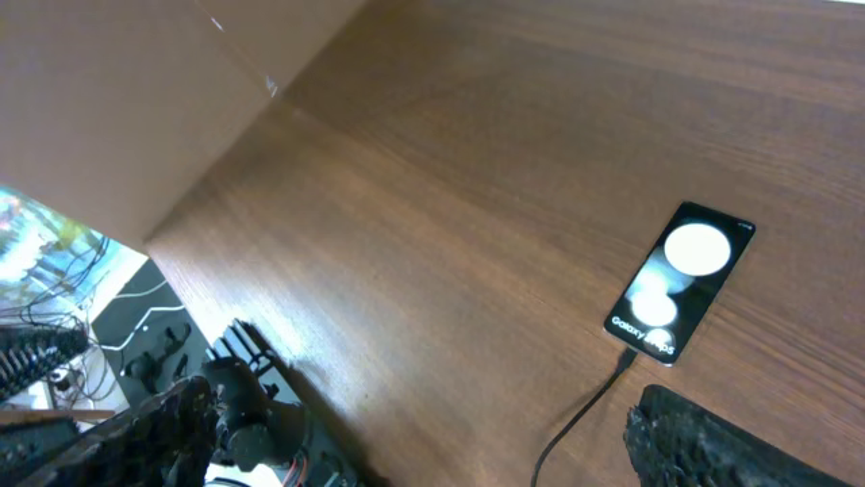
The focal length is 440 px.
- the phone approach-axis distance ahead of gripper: 297 mm
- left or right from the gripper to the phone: right
